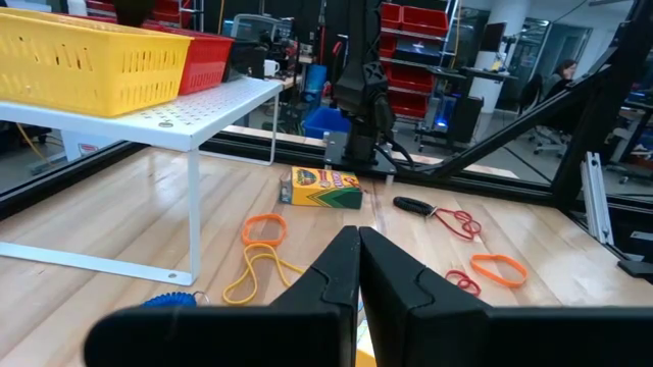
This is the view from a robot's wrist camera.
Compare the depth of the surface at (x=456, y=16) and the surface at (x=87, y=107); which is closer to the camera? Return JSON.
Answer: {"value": "surface at (x=87, y=107)"}
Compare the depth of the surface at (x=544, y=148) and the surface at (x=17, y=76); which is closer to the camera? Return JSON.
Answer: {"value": "surface at (x=17, y=76)"}
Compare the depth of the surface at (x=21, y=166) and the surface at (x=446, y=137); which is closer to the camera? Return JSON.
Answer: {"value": "surface at (x=21, y=166)"}
